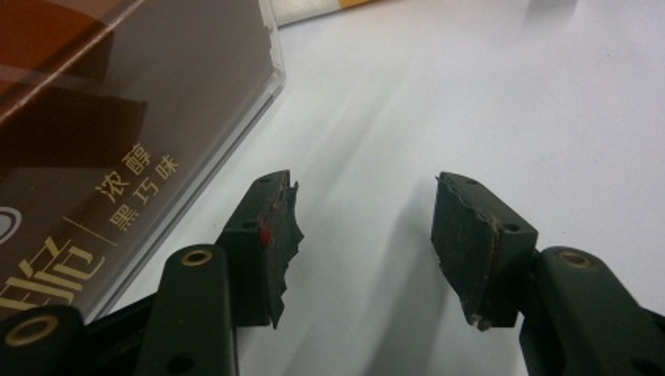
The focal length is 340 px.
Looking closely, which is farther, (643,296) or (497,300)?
(643,296)

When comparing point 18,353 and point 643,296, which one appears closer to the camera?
point 18,353

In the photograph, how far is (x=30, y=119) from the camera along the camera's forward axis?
0.063 metres

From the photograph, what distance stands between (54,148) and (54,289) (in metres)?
0.035

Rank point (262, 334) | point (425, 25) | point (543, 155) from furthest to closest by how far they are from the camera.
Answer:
point (425, 25)
point (543, 155)
point (262, 334)

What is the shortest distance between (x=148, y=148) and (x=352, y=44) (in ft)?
0.328

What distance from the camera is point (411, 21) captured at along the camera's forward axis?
0.157 metres

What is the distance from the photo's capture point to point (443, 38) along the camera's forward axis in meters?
0.151

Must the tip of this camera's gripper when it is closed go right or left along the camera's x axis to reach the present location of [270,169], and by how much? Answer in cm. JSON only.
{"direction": "left", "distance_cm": 3.2}

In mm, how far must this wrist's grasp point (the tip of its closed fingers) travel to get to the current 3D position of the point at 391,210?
10

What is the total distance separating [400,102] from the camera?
13.6 cm

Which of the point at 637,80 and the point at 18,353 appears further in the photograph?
the point at 637,80

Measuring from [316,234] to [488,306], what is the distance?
0.191 feet

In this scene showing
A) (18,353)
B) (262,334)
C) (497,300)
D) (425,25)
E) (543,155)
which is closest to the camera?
(18,353)

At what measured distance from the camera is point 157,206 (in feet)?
0.330

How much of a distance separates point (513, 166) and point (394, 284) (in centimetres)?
6.1

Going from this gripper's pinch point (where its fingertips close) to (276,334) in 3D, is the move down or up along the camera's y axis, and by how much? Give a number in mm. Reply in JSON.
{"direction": "down", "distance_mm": 36}

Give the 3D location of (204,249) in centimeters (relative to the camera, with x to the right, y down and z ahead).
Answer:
(-2.5, 1.2, 6.7)

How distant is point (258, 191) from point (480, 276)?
53mm

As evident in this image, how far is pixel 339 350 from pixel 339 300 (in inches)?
0.54

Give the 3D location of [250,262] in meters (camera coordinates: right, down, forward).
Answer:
(-0.016, 0.015, 0.068)

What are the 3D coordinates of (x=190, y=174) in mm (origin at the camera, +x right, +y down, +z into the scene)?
(-45, -4, 109)

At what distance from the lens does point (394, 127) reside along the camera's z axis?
0.130 metres

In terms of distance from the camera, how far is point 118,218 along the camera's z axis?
0.089 meters

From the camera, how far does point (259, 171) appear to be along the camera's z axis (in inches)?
4.84

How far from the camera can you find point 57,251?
0.251 ft

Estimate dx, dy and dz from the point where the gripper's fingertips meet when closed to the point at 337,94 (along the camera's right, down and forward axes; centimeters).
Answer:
(-0.8, -4.5, 2.6)
